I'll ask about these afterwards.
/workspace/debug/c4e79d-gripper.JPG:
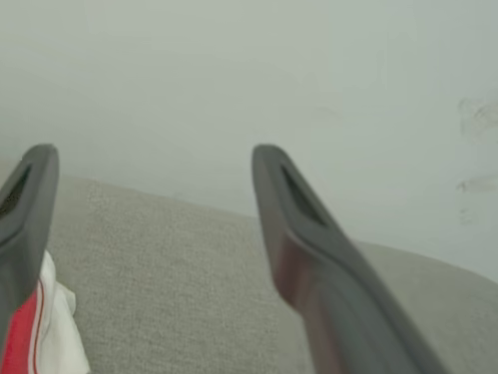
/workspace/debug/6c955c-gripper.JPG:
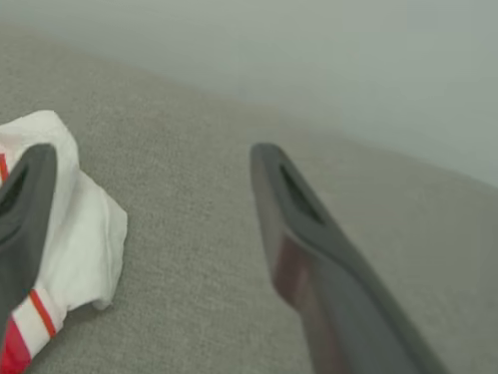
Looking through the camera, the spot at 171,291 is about 10.4 inches away.
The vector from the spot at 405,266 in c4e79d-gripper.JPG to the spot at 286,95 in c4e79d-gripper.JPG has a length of 8.8 inches.
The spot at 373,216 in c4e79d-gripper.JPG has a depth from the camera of 26.3 inches.
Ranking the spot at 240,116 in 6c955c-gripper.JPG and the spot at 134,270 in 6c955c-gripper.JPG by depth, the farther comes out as the spot at 240,116 in 6c955c-gripper.JPG.
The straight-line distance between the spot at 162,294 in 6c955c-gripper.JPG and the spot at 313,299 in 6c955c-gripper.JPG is 7.5 inches.
